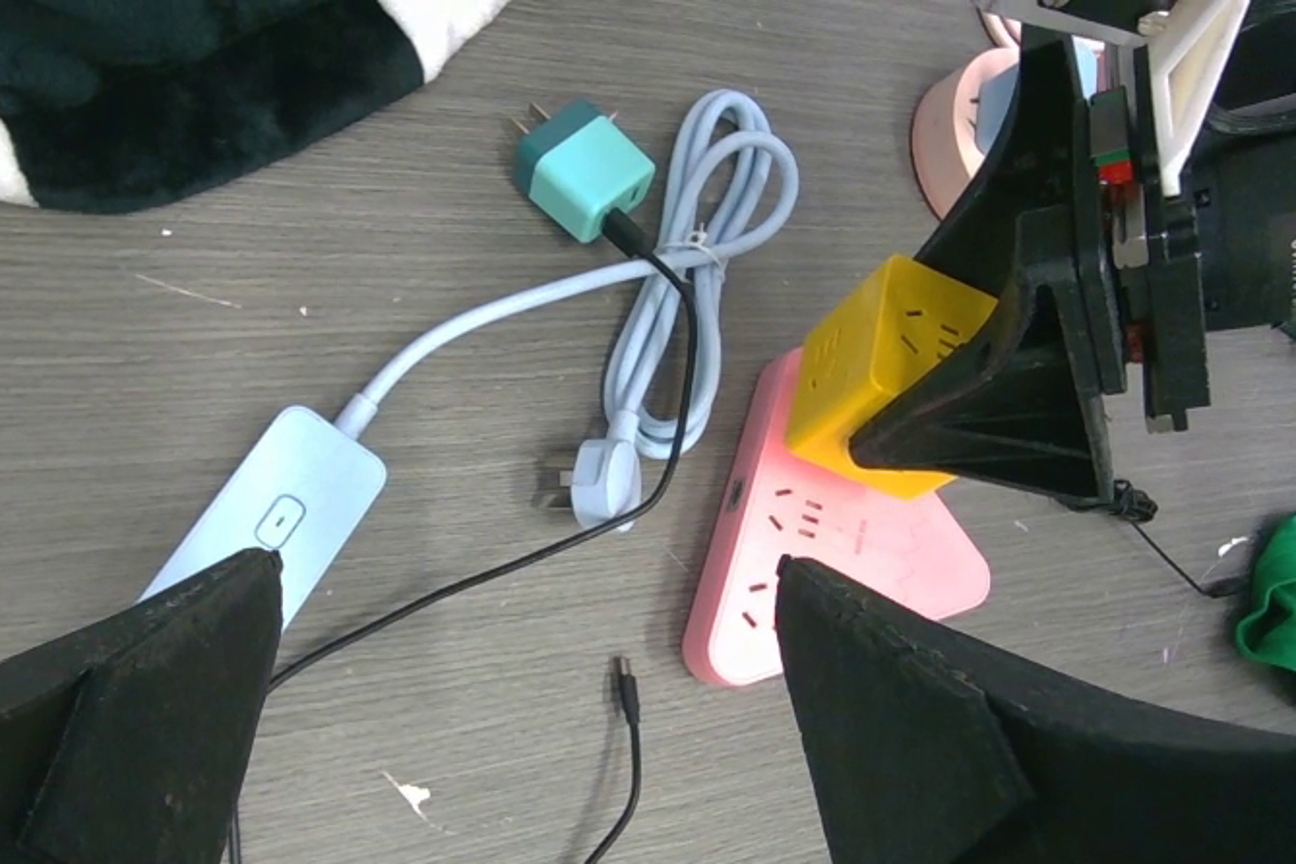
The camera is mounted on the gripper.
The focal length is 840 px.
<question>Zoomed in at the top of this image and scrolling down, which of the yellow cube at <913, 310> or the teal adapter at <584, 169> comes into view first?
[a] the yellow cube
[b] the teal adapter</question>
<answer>b</answer>
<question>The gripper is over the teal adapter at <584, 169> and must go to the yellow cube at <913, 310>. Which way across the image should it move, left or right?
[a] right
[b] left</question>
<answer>a</answer>
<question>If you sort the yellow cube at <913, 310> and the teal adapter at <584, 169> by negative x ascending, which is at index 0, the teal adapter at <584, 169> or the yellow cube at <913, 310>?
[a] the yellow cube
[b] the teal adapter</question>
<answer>a</answer>
